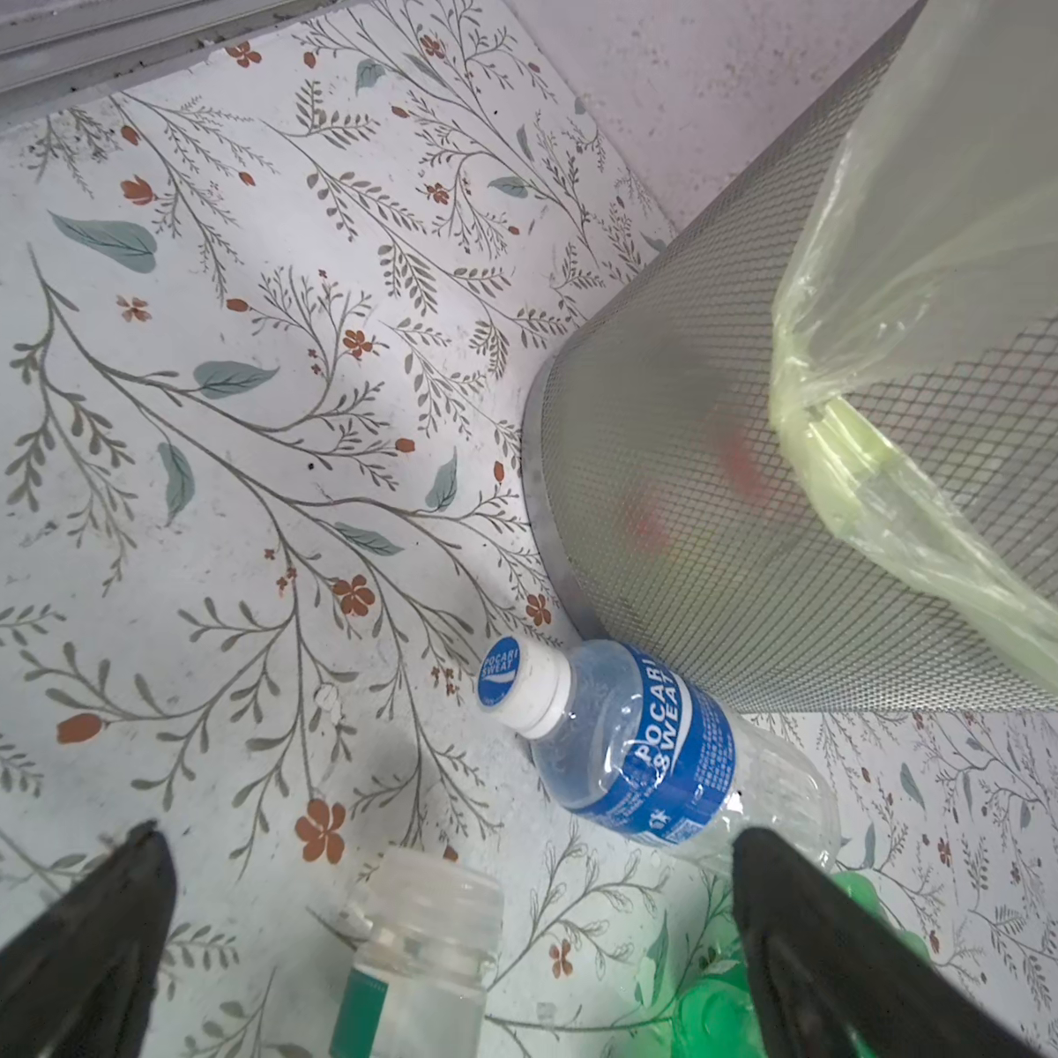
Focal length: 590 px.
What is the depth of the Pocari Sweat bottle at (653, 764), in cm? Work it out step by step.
Real size ≈ 5.5 cm
Opposite edges: (613, 829), (700, 690)
Size in pixels = √((700 − 613)² + (829 − 690)²) = 164 px
Depth = focal length × real size / size in pixels = 590 × 5.5 / 164 = 19.8 cm
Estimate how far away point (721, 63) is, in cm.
42.7
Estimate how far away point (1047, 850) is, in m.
0.445
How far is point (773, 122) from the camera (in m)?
0.436
